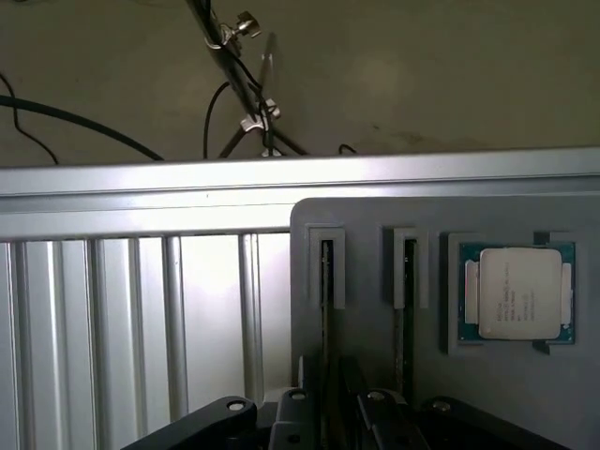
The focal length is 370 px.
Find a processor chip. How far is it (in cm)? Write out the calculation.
Position in the image: (519, 278)
Endpoints: (520, 247), (520, 338)
Size in pixels = 338 − 247 = 91 px
Actual size ≈ 4.2 cm
Depth = focal length × actual size / size in pixels = 370 × 4.2 / 91 = 17.1 cm
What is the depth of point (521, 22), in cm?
104.5
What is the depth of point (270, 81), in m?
1.038
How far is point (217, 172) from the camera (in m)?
0.189
